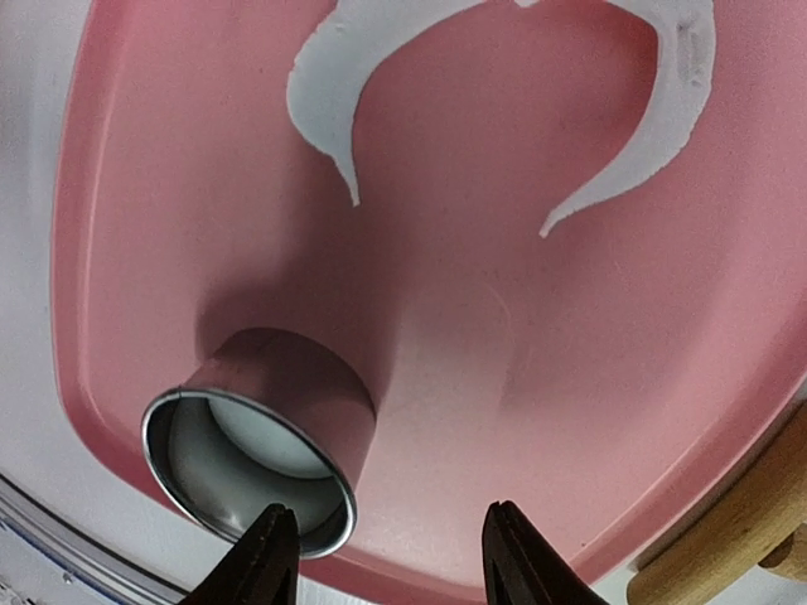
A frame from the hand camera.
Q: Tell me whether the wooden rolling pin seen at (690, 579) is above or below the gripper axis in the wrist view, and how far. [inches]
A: Relative to where the jaws point in the wrist view, the wooden rolling pin seen at (690, 579) is 2.0 in down.
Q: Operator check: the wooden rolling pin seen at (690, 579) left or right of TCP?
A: The lateral correction needed for the wooden rolling pin seen at (690, 579) is to the right.
